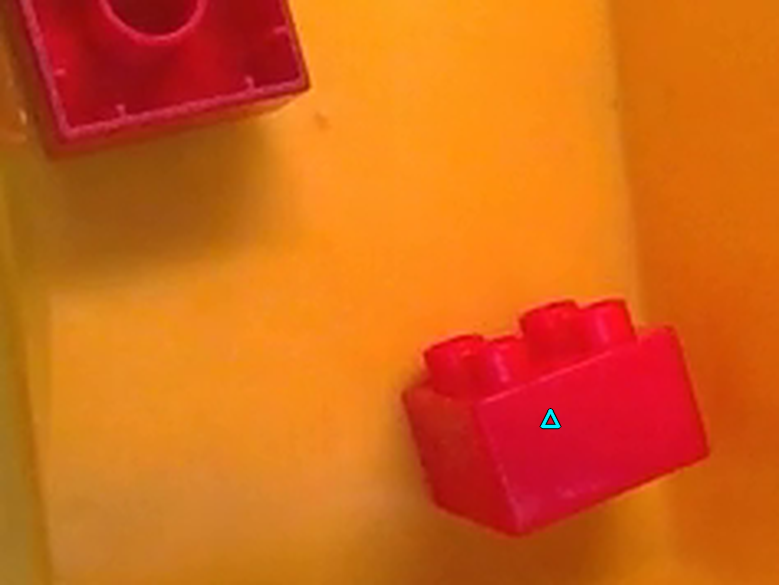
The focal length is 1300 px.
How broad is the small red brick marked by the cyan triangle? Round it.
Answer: 1 in
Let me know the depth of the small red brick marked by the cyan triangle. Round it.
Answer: 7 in
